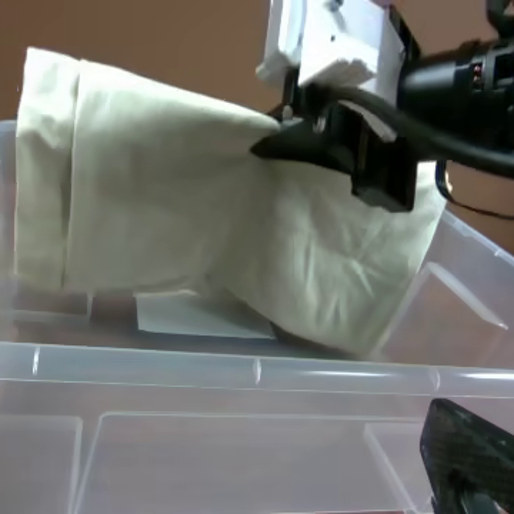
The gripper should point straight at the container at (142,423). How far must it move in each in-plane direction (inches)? Lining up the fingers on the container means moving them 1.0 in to the left and 3.1 in down.
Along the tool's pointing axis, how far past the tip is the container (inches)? Only counting the approach direction, the container is forward of the fingertip plane by 3.0 in.
